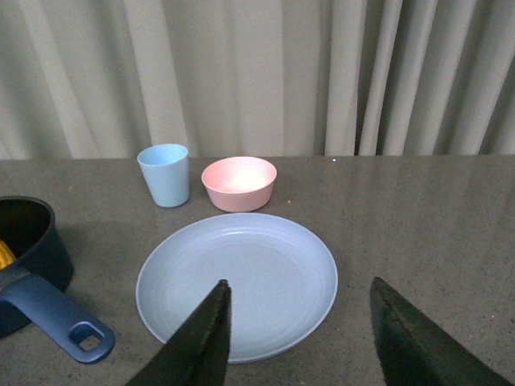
the pot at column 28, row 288 offset from gripper (L/R) (centimeters; use signs: + is right)	-21.9
the pot depth along approach from the gripper tips (centimeters)	14.9
Wrist image vertical direction from the gripper's centerline for the pot	down
